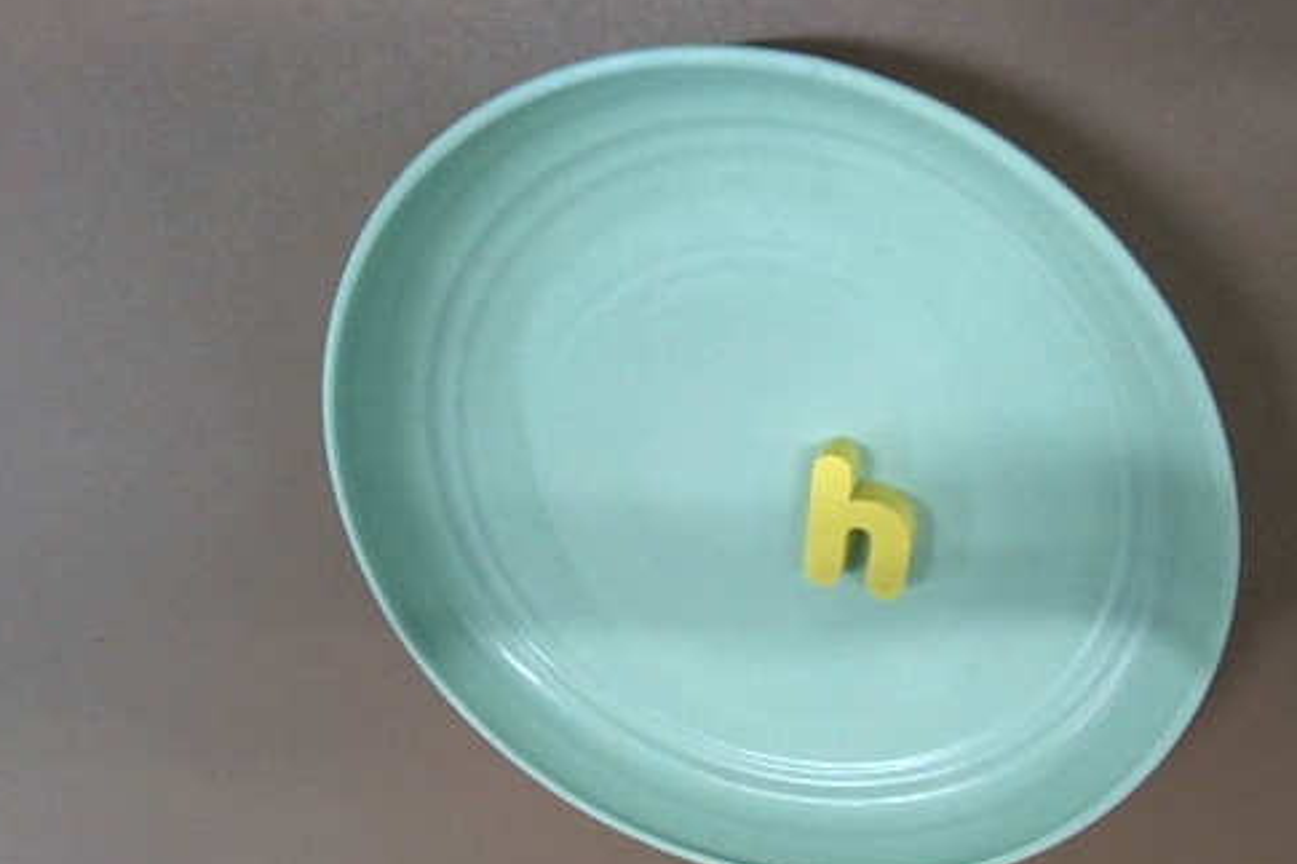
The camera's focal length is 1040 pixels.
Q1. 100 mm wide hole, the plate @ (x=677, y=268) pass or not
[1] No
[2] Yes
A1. 1

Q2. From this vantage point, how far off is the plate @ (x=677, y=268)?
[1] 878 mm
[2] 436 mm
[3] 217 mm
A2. 3

